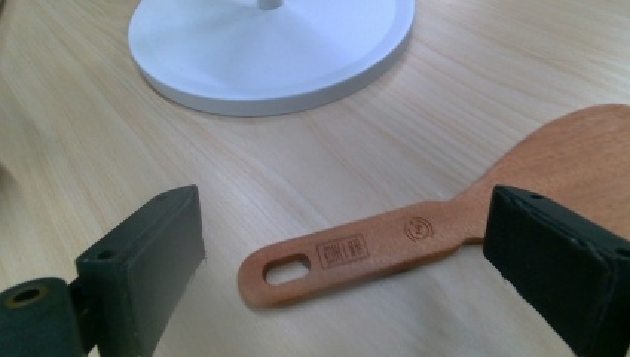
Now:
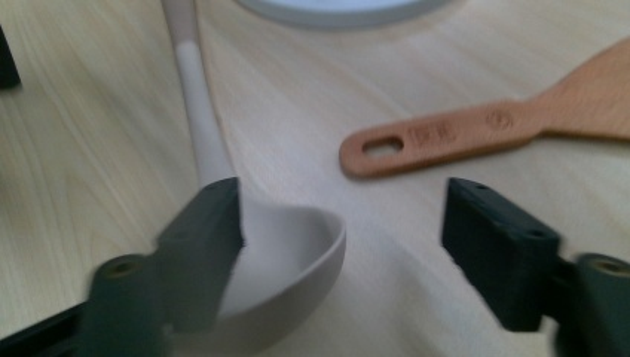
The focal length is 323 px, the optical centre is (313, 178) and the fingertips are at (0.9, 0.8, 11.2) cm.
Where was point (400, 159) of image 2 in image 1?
[305, 285]
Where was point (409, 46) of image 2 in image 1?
[327, 133]
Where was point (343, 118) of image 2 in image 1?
[251, 226]
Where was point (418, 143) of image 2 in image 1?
[326, 263]
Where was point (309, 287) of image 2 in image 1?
out of view
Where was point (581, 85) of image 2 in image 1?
[506, 179]
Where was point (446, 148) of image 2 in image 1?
[358, 267]
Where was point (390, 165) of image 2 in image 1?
[293, 293]
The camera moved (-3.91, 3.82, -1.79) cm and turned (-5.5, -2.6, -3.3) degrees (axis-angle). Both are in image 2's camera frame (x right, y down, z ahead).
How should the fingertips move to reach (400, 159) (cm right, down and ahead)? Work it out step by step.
In image 1: (305, 285)
Lens distortion: small
Corrected for the turn = (305, 285) rotated by (5.5, 2.6, 3.3) degrees = (315, 251)
Disparity in y = 251 - 159 = 92 px
Pixels from centre = 251 - 178 = 73 px
Depth = (focal length · move down - pixels from centre · move ahead) / disparity = (323 · 3.82 - 73 · (-1.79)) / 92 = (1233.86 - (-130.67)) / 92 = 1364.53 / 92 = 14.8 cm
Right of the camera = (x - centre x) · depth / focal length = (400 - 313) · 14.8 / 323 = 4.0 cm
Down from the camera = (y - centre y) · depth / focal length = (159 - 178) · 14.8 / 323 = -0.9 cm
Offset = (right, down, depth) - fingertips = (4.0, -0.9, 14.8) - (0.9, 0.8, 11.2) = (3.1, -1.7, 3.6) cm
Between the fingers? no
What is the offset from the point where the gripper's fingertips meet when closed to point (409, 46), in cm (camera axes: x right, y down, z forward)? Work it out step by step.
In image 1: (327, 133)
Lens distortion: small
Corrected for the turn = (327, 133) rotated by (5.5, 2.6, 3.3) degrees = (346, 102)
Disparity in x = 346 - 409 = -63 px
Pixels from centre = 346 - 313 = 33 px
Depth = (focal length · move right - pixels from centre · move ahead) / disparity = (323 · (-3.91) - 33 · (-1.79)) / (-63) = (-1262.93 - (-59.07)) / (-63) = -1203.86 / (-63) = 19.1 cm
Right of the camera = (x - centre x) · depth / focal length = (409 - 313) · 19.1 / 323 = 5.7 cm
Down from the camera = (y - centre y) · depth / focal length = (46 - 178) · 19.1 / 323 = -7.8 cm
Offset = (right, down, depth) - fingertips = (5.7, -7.8, 19.1) - (0.9, 0.8, 11.2) = (4.8, -8.6, 7.9) cm
Between the fingers? no
